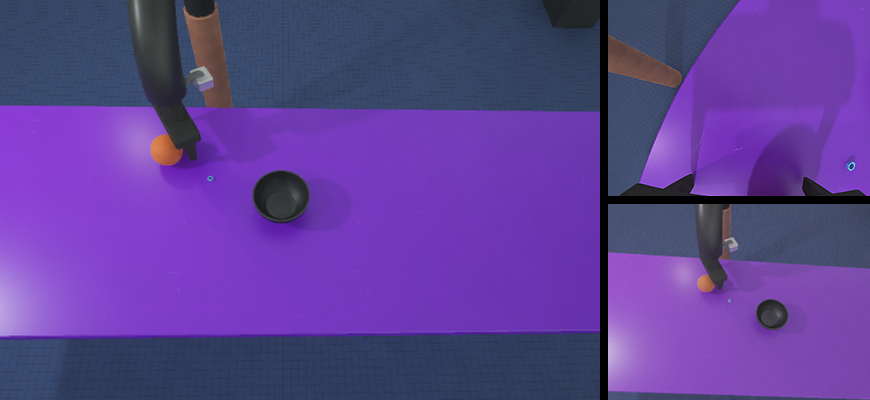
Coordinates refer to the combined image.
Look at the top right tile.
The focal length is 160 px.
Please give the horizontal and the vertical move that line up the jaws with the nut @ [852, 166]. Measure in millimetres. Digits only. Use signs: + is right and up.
118, 8
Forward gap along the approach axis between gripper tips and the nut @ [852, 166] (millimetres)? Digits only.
6
